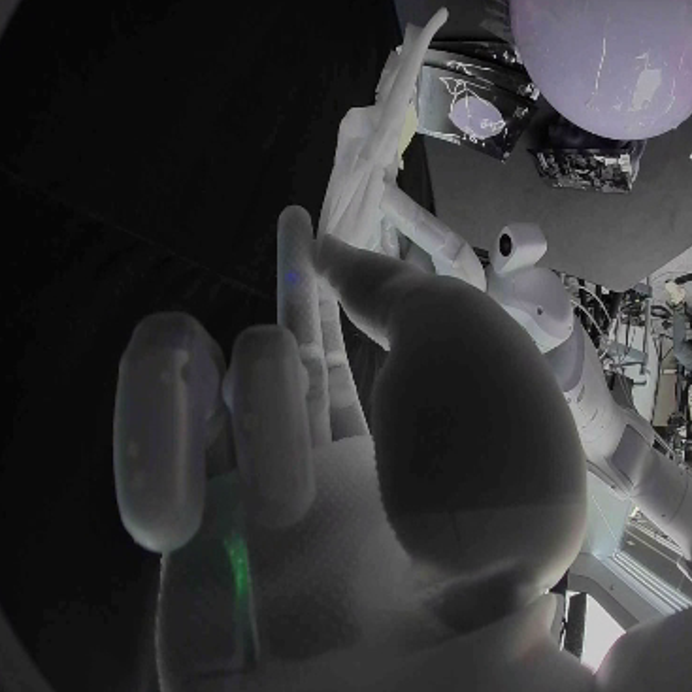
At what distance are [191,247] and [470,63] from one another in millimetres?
476

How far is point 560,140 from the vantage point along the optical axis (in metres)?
0.221

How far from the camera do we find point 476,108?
279 mm

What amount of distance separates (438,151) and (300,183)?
324 millimetres

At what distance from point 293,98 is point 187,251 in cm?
34.9

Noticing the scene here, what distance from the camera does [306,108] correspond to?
49.2 centimetres

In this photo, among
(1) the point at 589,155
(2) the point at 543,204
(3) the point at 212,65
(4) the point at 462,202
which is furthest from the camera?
(4) the point at 462,202

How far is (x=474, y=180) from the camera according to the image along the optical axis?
1.431ft

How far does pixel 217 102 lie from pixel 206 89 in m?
0.029

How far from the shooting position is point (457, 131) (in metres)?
0.338

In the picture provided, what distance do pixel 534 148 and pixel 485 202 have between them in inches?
7.70

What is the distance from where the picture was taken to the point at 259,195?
1.536ft

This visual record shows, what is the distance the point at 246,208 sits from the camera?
45.2cm

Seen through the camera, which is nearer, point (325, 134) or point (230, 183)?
point (230, 183)

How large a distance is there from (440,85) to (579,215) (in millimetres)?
371

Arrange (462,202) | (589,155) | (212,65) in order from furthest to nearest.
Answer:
(462,202), (212,65), (589,155)

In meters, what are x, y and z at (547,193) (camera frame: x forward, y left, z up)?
(0.358, -0.390, 0.236)

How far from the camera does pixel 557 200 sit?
36.0cm

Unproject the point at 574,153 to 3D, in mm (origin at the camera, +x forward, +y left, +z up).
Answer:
(217, -311, 210)

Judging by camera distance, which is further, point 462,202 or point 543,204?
point 462,202

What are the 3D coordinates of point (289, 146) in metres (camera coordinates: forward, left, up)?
(0.492, 0.135, 0.352)

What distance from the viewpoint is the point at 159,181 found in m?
0.294
